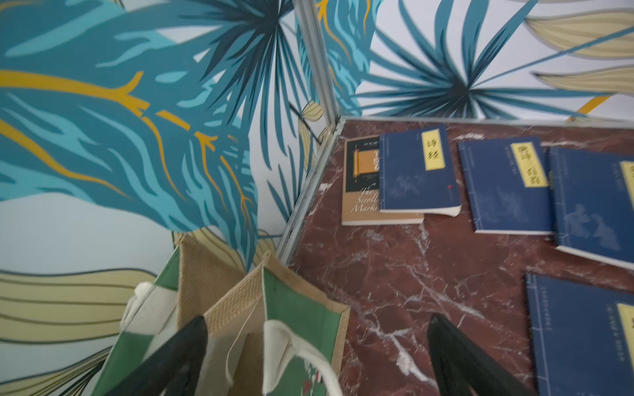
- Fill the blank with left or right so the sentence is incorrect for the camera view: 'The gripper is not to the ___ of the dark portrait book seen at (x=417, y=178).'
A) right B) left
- B) left
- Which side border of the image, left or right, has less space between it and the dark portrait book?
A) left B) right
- B) right
